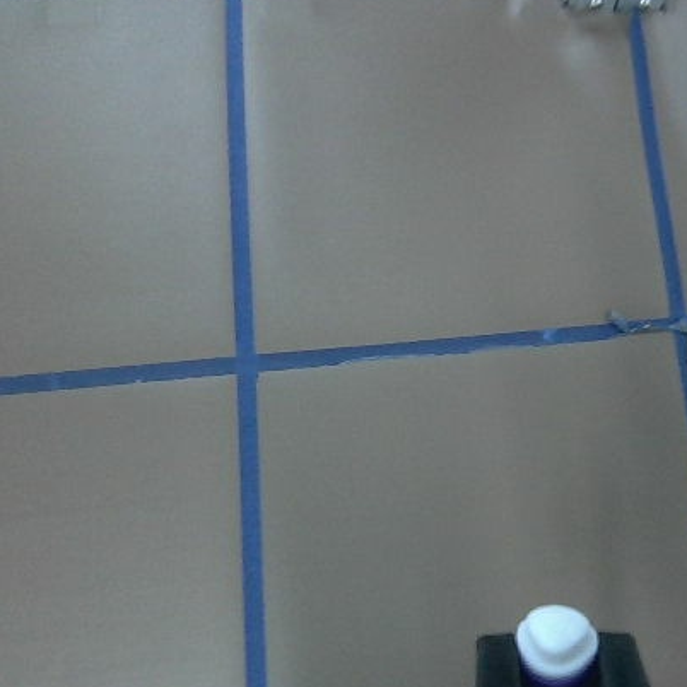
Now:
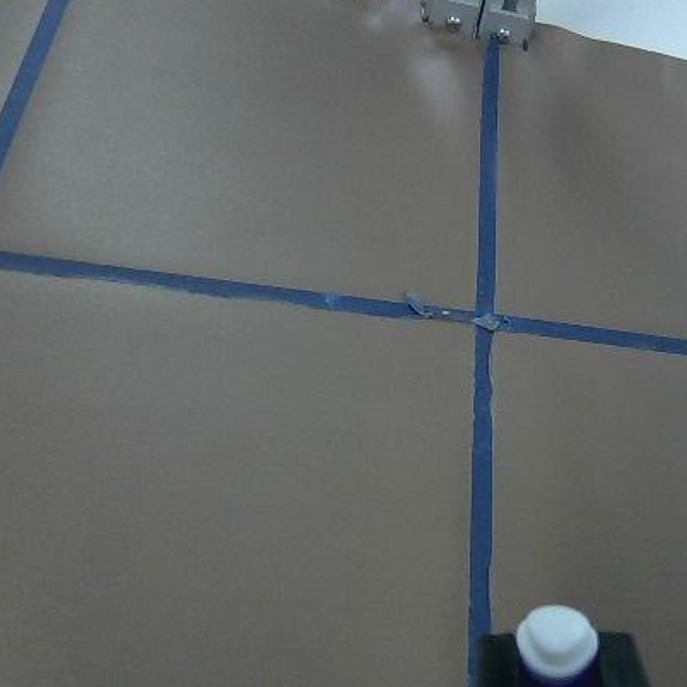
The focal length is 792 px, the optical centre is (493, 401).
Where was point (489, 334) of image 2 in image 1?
[686, 337]
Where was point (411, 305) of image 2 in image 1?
[615, 324]
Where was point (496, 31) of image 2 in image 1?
[637, 3]
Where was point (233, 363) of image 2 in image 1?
[487, 413]
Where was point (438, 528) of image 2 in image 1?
[679, 523]
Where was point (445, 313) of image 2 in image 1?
[645, 326]
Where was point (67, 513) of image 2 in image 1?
[404, 566]
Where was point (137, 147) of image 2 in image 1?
[351, 222]
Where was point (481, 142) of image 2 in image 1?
[641, 134]
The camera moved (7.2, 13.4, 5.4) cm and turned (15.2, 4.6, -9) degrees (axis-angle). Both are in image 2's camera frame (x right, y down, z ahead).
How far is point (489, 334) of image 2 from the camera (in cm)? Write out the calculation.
In image 1: (686, 337)
Lens distortion: small
With the camera's turn undone = (686, 337) rotated by (-15.2, -4.6, 9) degrees = (614, 574)
Disparity in y = 574 − 334 = 240 px
Pixels from centre = 574 − 401 = 173 px
Depth = (focal length × move down − pixels from centre × move ahead) ÷ disparity = (792 × 13.4 − 173 × 5.4) ÷ 240 = (10612.8 − 934.2) ÷ 240 = 9678.6 ÷ 240 = 40.3 cm
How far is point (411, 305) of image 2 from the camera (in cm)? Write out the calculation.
In image 1: (615, 324)
Lens distortion: small
With the camera's turn undone = (615, 324) rotated by (-15.2, -4.6, 9) degrees = (545, 550)
Disparity in y = 550 − 305 = 245 px
Pixels from centre = 550 − 401 = 149 px
Depth = (focal length × move down − pixels from centre × move ahead) ÷ disparity = (792 × 13.4 − 149 × 5.4) ÷ 245 = (10612.8 − 804.6) ÷ 245 = 9808.2 ÷ 245 = 40.0 cm
